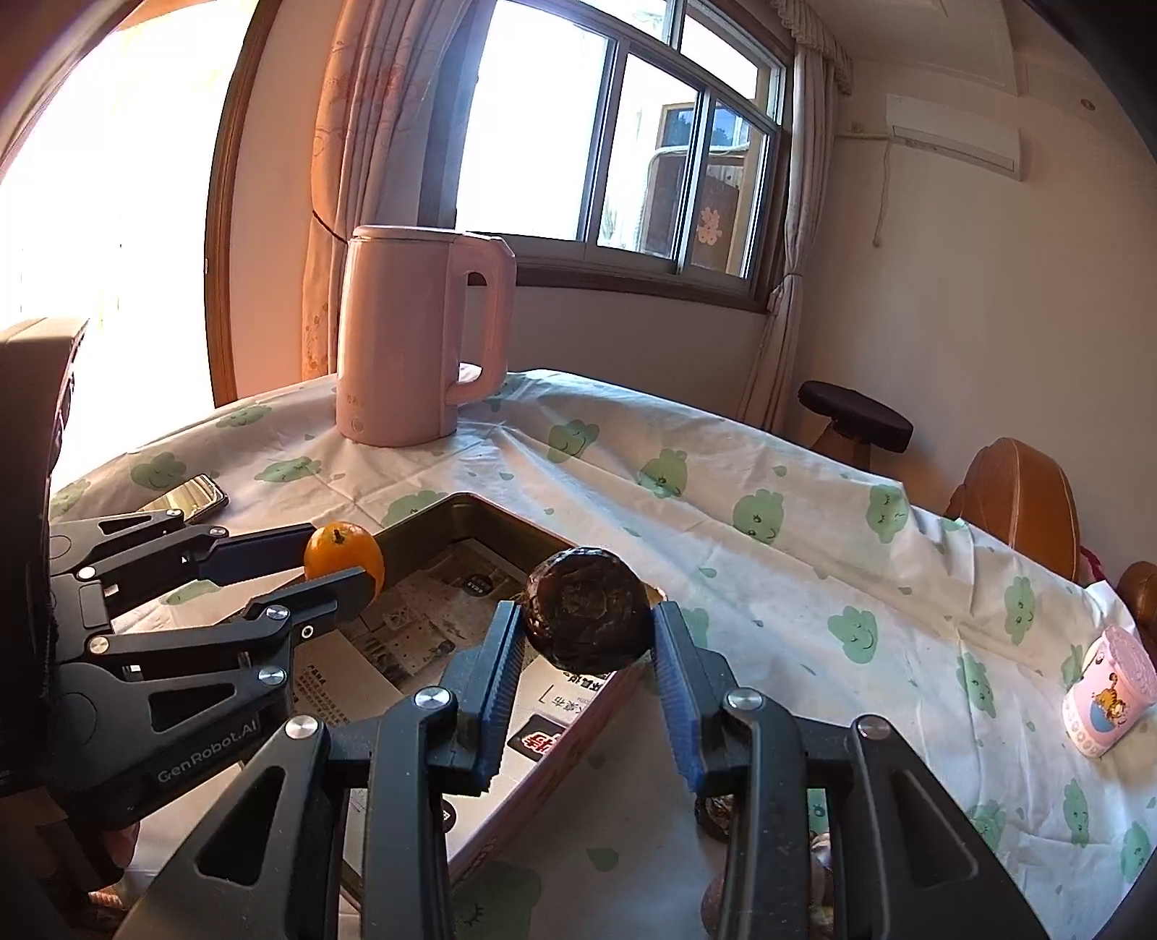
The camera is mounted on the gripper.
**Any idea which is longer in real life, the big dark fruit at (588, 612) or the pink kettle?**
pink kettle

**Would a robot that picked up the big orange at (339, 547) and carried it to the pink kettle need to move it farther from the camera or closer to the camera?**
farther

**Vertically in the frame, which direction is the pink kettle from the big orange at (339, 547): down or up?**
up

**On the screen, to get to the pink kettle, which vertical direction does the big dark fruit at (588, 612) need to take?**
up

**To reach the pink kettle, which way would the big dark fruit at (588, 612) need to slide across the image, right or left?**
left

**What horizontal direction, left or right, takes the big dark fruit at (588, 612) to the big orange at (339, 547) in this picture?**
left

